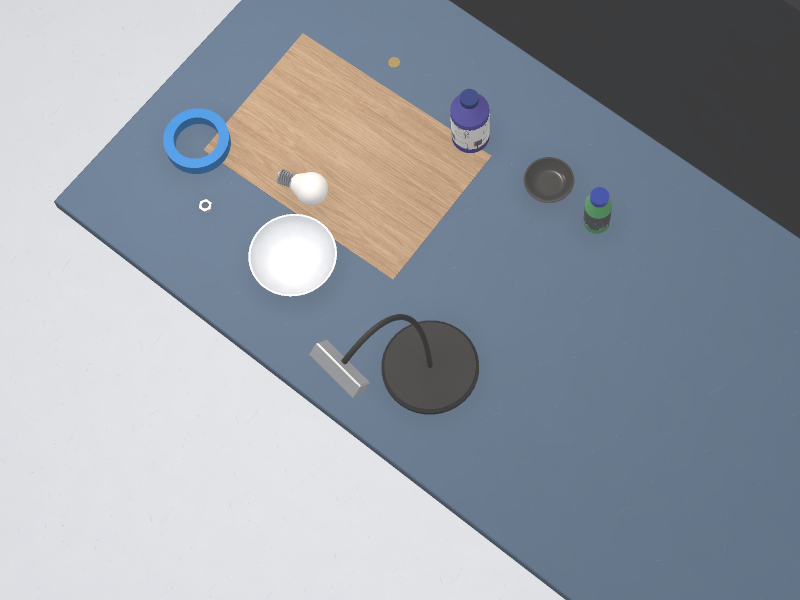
The z-distance from the camera to the bottle located at (597, 211) is 290 centimetres.
The bowl located at (292, 255) appears at a camera distance of 298 centimetres.
Of the spot at (457, 405) and the spot at (105, 259), the one sitting further away is the spot at (105, 259).
The distance of the spot at (474, 358) from the bottle located at (597, 211) is about 30 centimetres.
Looking through the camera, the spot at (399, 345) is about 290 centimetres away.
The spot at (498, 19) appears at a camera distance of 350 centimetres.
